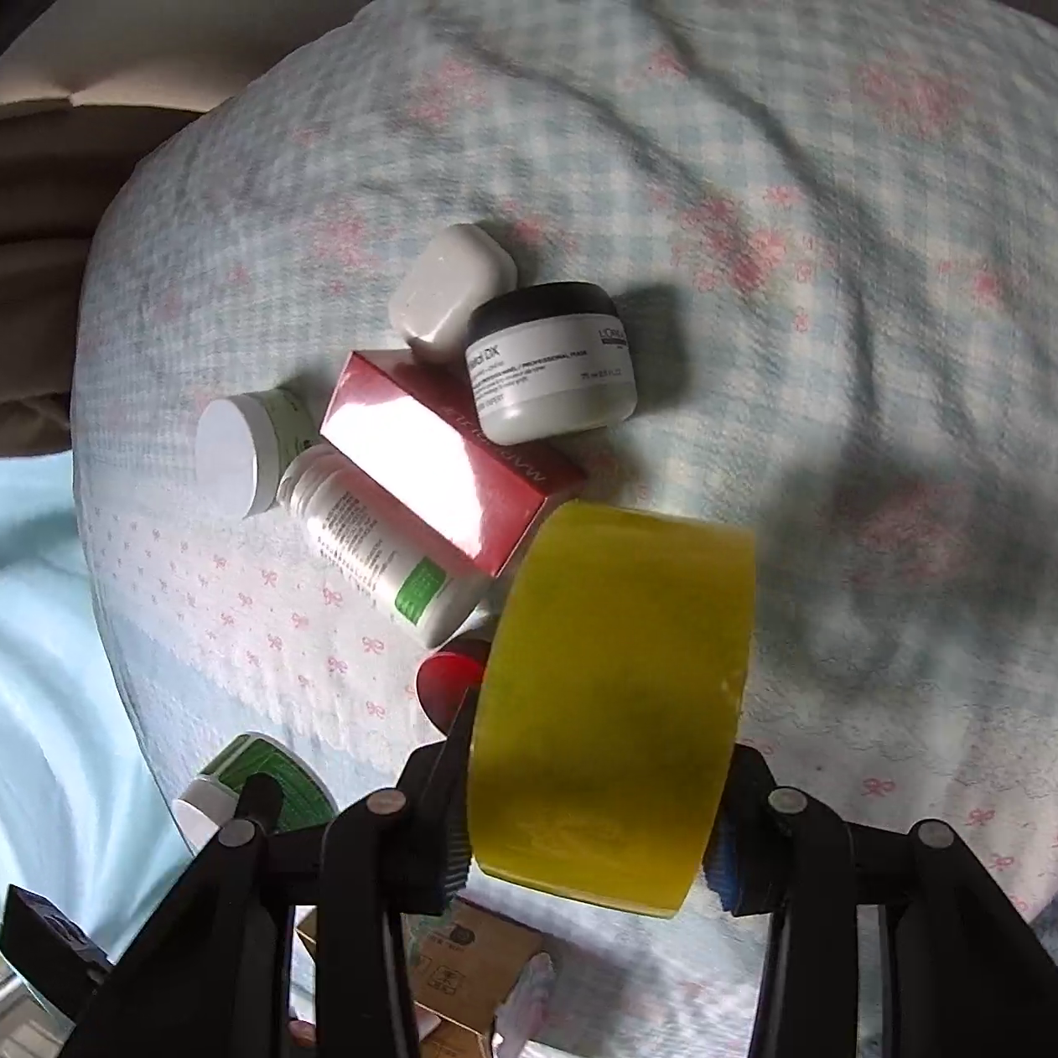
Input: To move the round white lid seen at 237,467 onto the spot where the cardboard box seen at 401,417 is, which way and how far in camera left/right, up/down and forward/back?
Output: 11.0 centimeters right; 0.5 centimeters up; 3.7 centimeters back
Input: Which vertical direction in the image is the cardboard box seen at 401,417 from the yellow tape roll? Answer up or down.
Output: up
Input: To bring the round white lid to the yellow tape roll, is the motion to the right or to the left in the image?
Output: right
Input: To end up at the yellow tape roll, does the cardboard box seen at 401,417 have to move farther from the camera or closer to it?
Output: closer
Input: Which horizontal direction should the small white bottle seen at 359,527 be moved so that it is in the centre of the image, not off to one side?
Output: right
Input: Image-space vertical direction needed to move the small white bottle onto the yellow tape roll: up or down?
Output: down
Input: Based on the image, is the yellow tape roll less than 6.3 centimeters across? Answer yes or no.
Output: yes
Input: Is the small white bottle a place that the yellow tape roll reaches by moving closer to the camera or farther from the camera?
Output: farther
